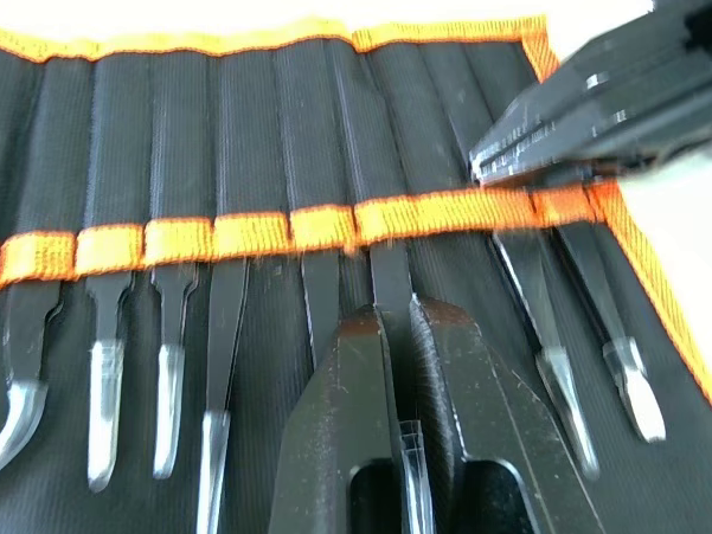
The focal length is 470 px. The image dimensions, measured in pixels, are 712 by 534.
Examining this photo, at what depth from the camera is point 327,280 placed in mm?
106

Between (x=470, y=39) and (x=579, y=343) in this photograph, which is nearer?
(x=579, y=343)

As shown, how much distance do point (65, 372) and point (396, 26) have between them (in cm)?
13.0

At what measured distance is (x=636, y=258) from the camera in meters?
0.119

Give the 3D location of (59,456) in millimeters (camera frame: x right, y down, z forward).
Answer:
(-55, 35, 85)

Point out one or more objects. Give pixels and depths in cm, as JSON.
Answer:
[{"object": "tweezer", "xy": [391, 296], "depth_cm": 10.6}, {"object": "tweezers", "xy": [170, 341], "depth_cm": 9.6}]

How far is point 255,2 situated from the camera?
0.140 m

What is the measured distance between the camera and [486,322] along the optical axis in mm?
109

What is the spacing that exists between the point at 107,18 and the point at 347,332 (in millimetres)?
118

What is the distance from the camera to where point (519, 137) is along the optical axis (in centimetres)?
10.9

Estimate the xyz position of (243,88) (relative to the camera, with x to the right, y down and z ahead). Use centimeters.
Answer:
(-3.1, -4.9, 12.8)

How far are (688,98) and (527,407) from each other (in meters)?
0.083

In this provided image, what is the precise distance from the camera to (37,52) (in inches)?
4.88

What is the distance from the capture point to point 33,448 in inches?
3.34

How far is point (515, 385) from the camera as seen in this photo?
6.6 centimetres

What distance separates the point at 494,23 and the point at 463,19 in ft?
0.034

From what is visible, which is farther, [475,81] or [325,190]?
[475,81]

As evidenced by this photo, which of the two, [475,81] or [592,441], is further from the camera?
[475,81]
